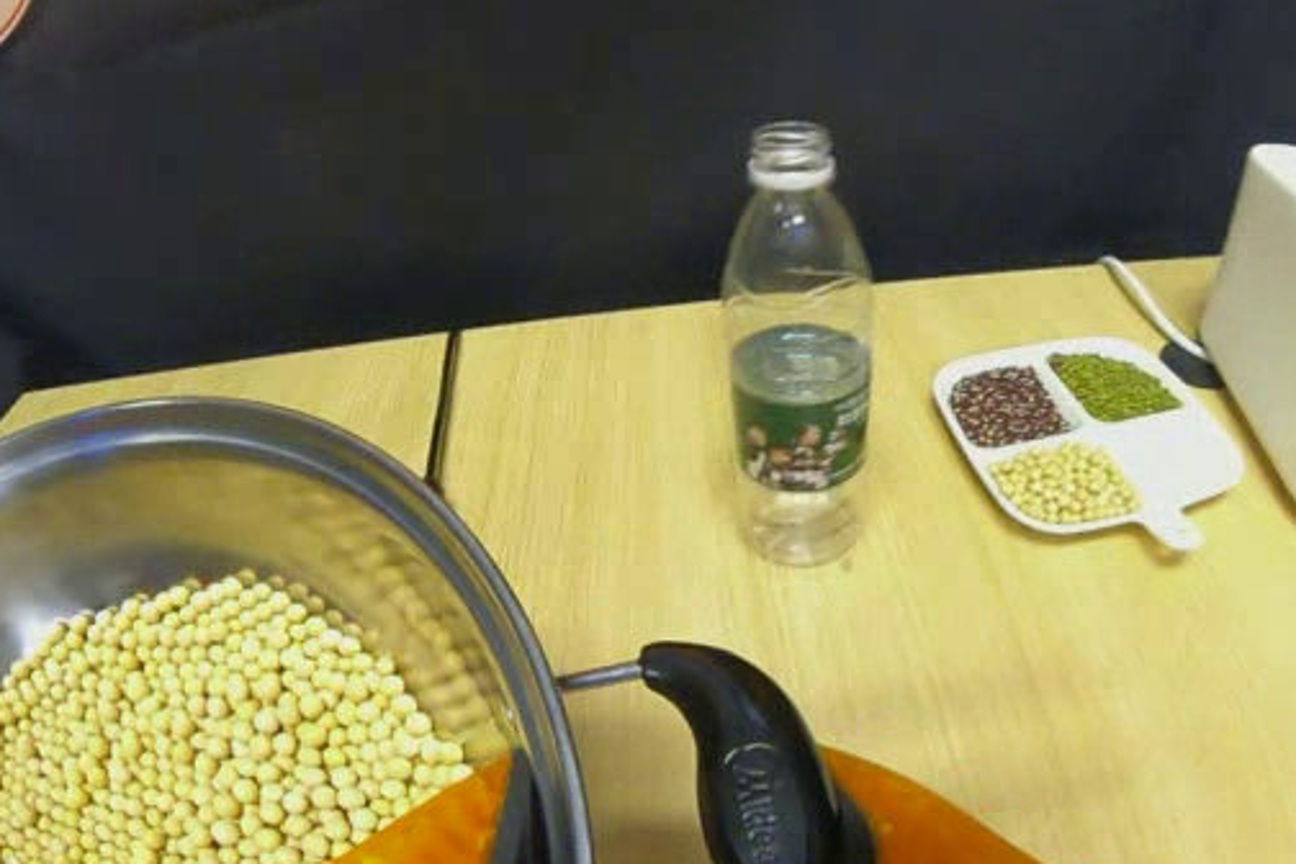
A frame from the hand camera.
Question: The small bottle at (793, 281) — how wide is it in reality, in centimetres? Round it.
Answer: Side to side, the width of the small bottle at (793, 281) is about 6 centimetres.

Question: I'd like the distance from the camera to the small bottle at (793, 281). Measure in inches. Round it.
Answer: The camera is separated from the small bottle at (793, 281) by 11 inches.

